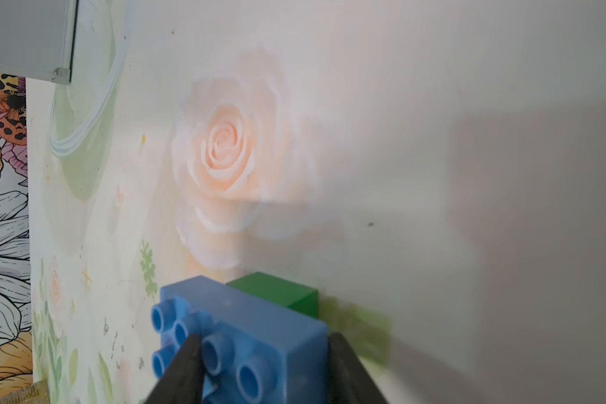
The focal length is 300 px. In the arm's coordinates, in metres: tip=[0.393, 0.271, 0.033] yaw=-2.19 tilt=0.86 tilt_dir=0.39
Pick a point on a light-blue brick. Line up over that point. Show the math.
Light-blue brick: pixel (261, 320)
Spot straight below the gripper: (266, 344)
Gap right in the picture ≈ -0.004 m
Gap up in the picture ≈ 0.006 m
Picture right, in the arm's axes = (cos(yaw), sin(yaw)) = (cos(-2.19), sin(-2.19)) = (-0.580, -0.814)
Picture up, in the arm's axes = (-sin(yaw), cos(yaw)) = (0.814, -0.580)
Move = gap right × picture right + gap up × picture up = -0.004 × (-0.580, -0.814) + 0.006 × (0.814, -0.580) = (0.007, 0.000) m
Goal = tip + move = (0.393, 0.271) + (0.007, 0.000) = (0.400, 0.271) m
Length of the move = √(0.007² + 0.000²) = 0.007 m
Lined up before moving (within 0.02 m)? 0.007 < 0.02, so yes
